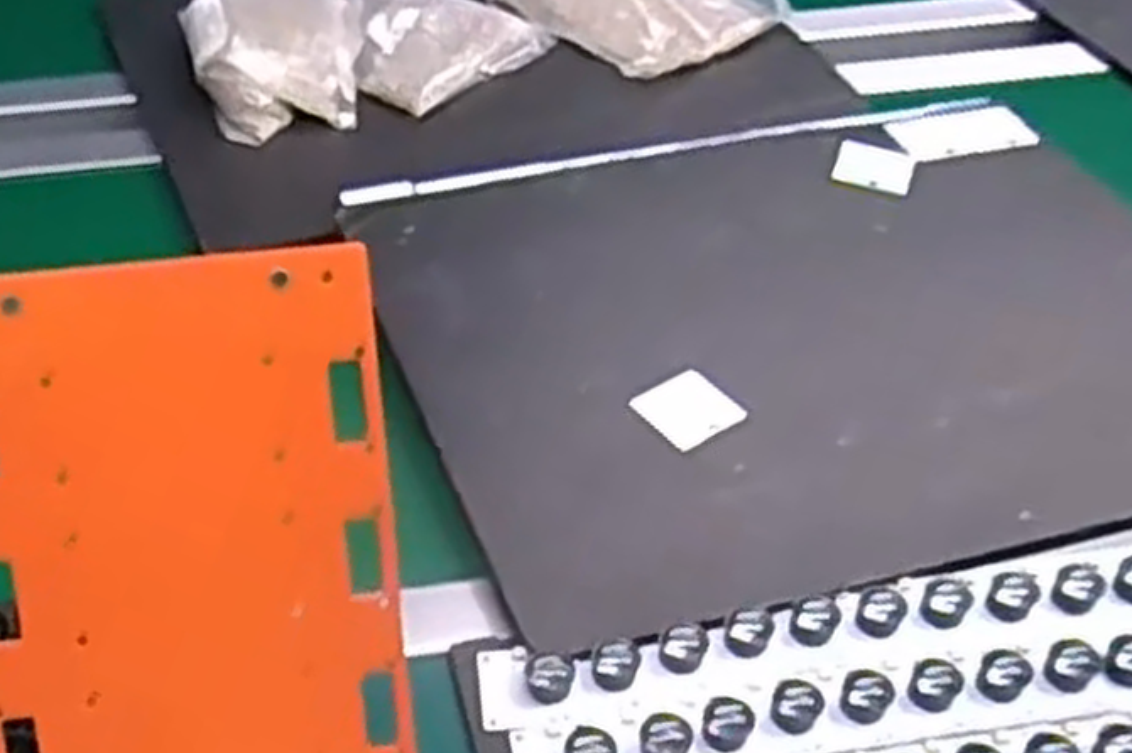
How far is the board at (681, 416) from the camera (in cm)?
73.7
